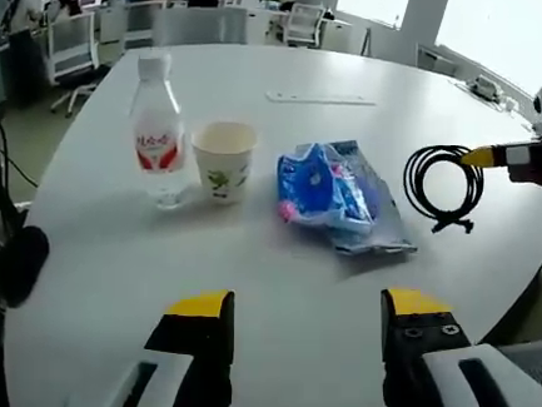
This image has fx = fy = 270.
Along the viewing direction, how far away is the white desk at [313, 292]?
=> roughly 24.8 centimetres
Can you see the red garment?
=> no
